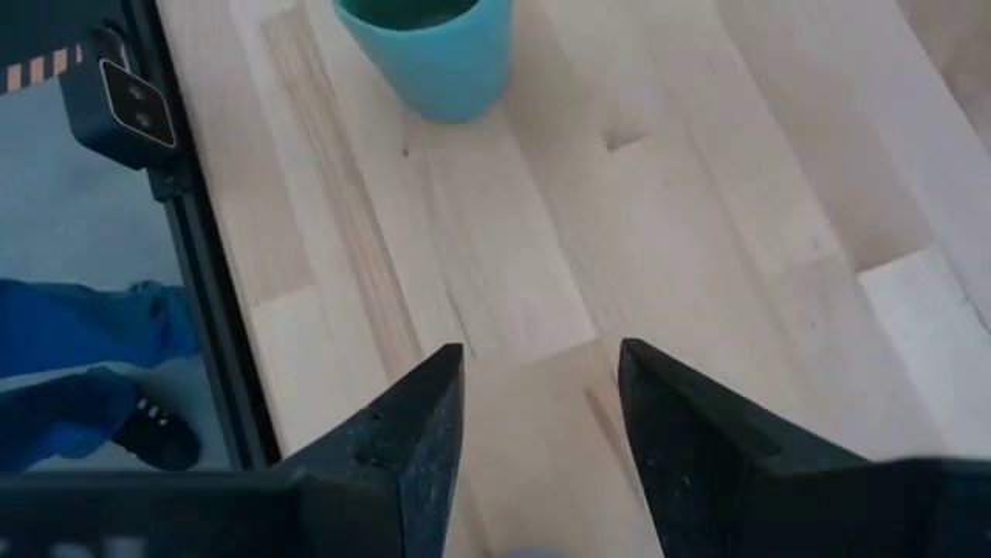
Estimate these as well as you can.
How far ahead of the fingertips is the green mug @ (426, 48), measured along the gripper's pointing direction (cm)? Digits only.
14.6
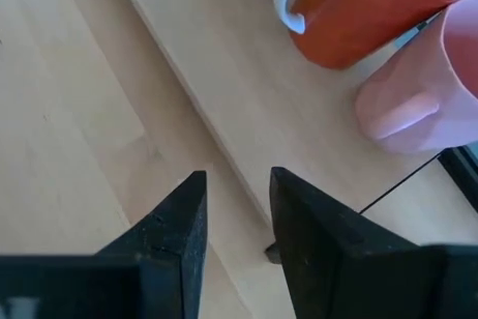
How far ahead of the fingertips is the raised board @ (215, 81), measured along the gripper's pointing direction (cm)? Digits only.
17.0
